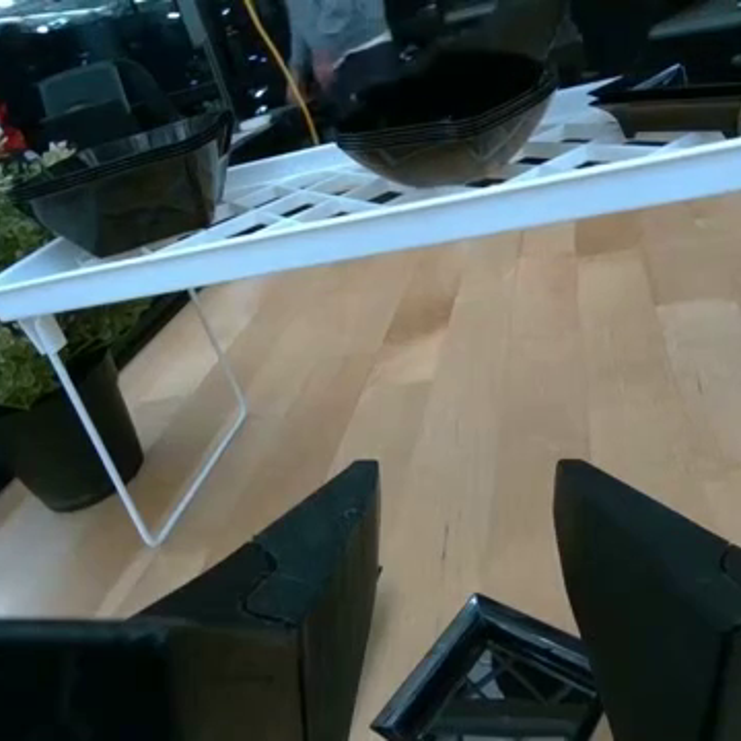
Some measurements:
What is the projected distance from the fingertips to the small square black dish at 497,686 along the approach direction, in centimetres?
Approximately 8.3 centimetres.

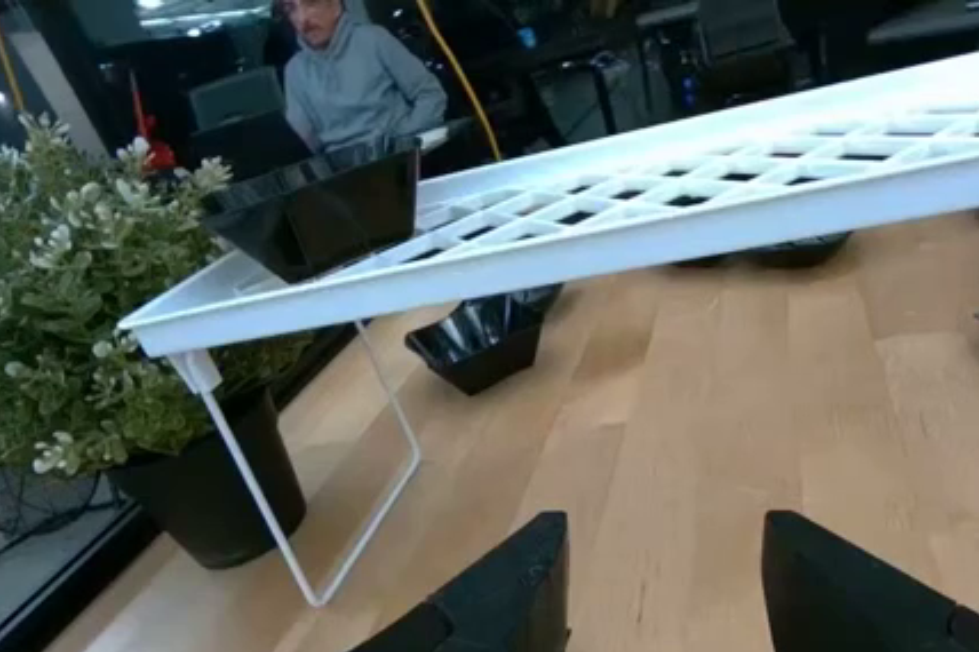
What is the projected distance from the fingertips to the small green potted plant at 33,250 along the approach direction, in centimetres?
Approximately 19.4 centimetres.

